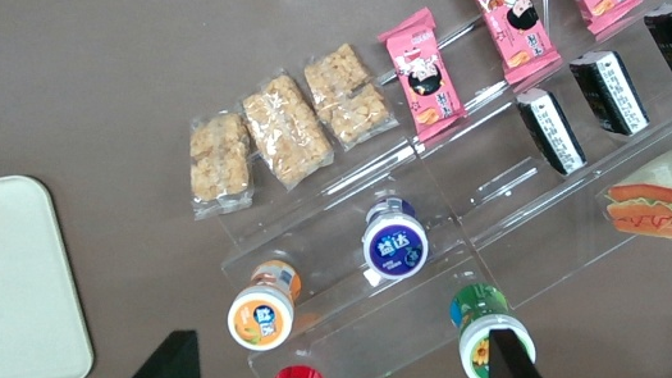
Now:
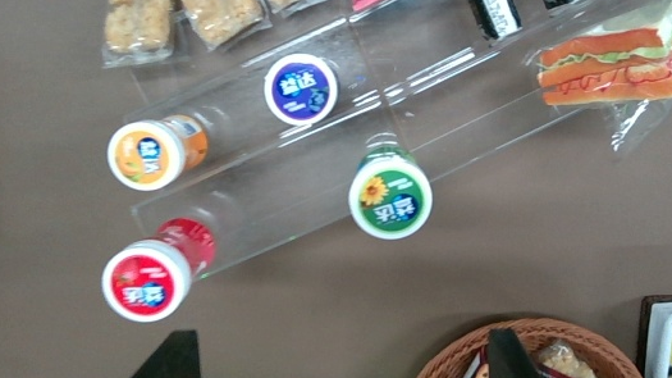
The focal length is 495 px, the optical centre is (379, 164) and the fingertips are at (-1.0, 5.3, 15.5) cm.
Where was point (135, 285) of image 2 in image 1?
out of view
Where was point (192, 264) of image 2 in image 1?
out of view
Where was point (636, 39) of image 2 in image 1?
out of view
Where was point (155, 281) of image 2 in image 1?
out of view
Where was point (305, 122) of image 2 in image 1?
[402, 276]
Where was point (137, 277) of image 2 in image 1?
out of view
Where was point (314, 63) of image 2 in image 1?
[405, 224]
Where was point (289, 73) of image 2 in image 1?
[385, 236]
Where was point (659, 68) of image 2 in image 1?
out of view
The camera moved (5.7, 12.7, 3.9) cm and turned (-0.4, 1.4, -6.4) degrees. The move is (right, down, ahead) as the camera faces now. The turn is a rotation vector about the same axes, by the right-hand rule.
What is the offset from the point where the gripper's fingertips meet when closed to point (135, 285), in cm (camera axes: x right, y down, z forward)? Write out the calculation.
Same point in image 1: out of view, so can't triangulate
Estimated depth ≈ 33.8 cm
Right of the camera ≈ -16.9 cm
Down from the camera ≈ 8.3 cm
From the fingertips = (right, down, depth) - fingertips = (-16.9, 8.3, 33.8) - (-1.0, 5.3, 15.5) = (-15.9, 3.0, 18.3) cm
Between the fingers? no
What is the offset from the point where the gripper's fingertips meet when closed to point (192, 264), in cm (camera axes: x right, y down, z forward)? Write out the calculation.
Same point in image 1: out of view, so can't triangulate
Estimated depth ≈ 37.1 cm
Right of the camera = (x - centre x) · depth / focal length = (192 - 379) · 37.1 / 495 = -14.0 cm
Down from the camera = (y - centre y) · depth / focal length = (264 - 164) · 37.1 / 495 = 7.5 cm
From the fingertips = (right, down, depth) - fingertips = (-14.0, 7.5, 37.1) - (-1.0, 5.3, 15.5) = (-13.0, 2.2, 21.6) cm
Between the fingers? no
